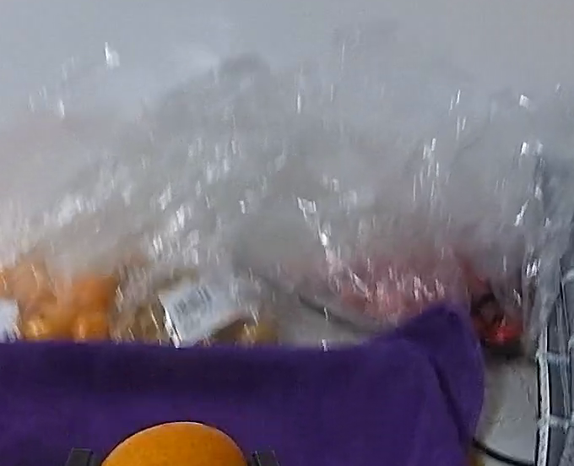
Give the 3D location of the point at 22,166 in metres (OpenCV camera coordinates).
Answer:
(-0.199, -0.058, 0.363)

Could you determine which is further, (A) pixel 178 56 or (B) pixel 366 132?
(A) pixel 178 56

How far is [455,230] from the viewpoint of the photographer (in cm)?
27.4

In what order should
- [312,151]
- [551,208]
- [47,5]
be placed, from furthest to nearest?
[47,5], [312,151], [551,208]

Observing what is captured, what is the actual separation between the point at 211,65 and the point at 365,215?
0.566ft

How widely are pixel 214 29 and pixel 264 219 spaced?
0.160 m

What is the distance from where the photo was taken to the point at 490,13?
1.263ft

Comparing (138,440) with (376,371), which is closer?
(138,440)

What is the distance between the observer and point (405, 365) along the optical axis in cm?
25.3

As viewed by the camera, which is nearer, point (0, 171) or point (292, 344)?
point (292, 344)

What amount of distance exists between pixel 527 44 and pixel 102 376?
0.419 metres

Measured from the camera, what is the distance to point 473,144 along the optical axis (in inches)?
9.91

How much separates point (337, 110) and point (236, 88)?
0.527ft

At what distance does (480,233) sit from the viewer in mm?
267

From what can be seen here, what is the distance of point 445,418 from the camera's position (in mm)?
217

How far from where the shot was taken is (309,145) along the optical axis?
1.091 feet

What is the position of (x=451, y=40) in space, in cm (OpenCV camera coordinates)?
(13.9, -16.0, 39.3)

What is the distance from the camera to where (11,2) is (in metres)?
0.353

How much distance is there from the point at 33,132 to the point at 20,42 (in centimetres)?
8.5

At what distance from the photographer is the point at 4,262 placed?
0.359 m

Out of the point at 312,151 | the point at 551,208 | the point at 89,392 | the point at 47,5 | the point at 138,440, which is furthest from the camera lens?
the point at 47,5

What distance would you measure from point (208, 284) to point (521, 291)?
0.618 feet

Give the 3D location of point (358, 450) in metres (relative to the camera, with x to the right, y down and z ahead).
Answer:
(0.038, 0.103, 0.236)
